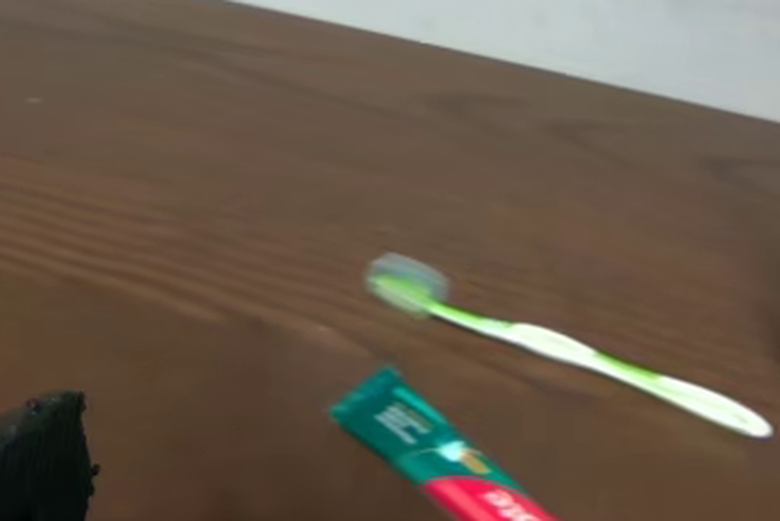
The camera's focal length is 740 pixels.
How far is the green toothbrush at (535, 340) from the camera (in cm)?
33.3
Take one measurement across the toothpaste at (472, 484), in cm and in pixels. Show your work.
Physical size ≈ 2.3 cm
Endpoints: (448, 510), (493, 462)
Apparent size = √((493 − 448)² + (510 − 462)²) = 66 px
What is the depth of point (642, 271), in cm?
41.1
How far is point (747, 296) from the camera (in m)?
0.408
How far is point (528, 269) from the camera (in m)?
0.395
